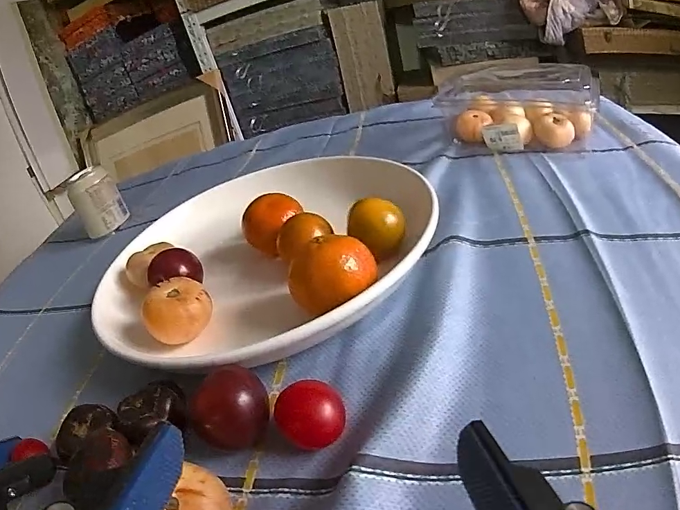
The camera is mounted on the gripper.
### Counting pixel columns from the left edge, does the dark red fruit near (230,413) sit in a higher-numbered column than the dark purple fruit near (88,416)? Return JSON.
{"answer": "yes"}

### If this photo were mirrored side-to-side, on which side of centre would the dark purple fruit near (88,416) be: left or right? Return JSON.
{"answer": "right"}

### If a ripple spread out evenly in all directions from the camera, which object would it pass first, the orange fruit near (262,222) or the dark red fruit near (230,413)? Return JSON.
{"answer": "the dark red fruit"}

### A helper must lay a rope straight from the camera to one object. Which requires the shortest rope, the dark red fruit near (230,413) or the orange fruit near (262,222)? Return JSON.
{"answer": "the dark red fruit"}

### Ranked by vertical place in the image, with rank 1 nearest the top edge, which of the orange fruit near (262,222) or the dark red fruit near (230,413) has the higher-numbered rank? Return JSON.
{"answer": "the dark red fruit"}

